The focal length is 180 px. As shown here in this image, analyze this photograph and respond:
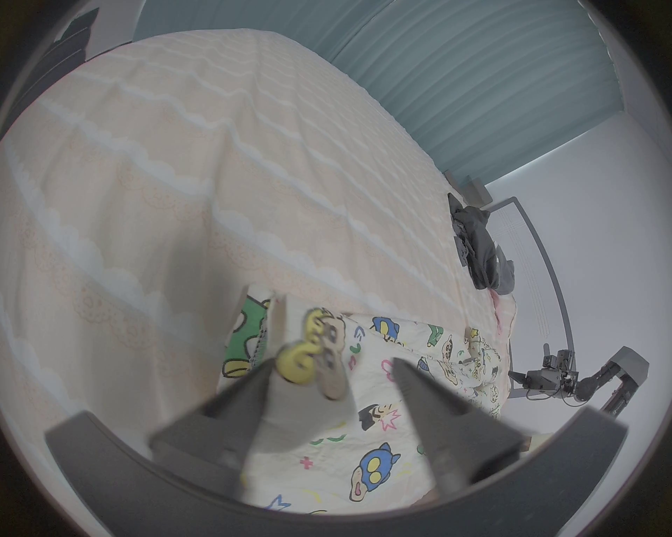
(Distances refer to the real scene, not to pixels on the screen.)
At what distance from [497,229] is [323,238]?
1.70 m

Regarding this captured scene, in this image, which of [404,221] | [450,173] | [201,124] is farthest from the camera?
[450,173]

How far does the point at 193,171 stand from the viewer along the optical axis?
103 mm

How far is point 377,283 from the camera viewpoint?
0.20 meters

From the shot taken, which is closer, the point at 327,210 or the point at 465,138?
the point at 327,210

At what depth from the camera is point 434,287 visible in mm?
292

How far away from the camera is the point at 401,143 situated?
60.4 centimetres

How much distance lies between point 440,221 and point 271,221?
507mm

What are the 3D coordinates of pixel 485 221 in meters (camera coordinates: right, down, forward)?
(0.601, -0.191, 0.585)

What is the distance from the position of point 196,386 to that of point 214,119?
0.22 metres

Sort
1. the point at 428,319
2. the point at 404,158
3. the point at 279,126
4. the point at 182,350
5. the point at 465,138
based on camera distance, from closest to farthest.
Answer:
the point at 182,350 < the point at 279,126 < the point at 428,319 < the point at 404,158 < the point at 465,138

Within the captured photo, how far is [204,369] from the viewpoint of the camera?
0.08m

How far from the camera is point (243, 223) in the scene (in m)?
0.12

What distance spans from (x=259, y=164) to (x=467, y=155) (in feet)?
6.07

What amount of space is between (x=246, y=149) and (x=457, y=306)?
0.45 metres

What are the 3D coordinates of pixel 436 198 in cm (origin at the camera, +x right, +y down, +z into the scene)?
(35.6, -24.7, 56.5)

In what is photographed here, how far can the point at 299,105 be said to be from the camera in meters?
0.24

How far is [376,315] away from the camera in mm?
178

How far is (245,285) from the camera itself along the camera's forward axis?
11.0 centimetres

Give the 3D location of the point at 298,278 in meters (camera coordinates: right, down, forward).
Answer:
(-0.028, 0.008, 0.137)

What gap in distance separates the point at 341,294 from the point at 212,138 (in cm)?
18.3

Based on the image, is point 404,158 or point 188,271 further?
point 404,158

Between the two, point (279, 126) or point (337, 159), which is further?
point (337, 159)
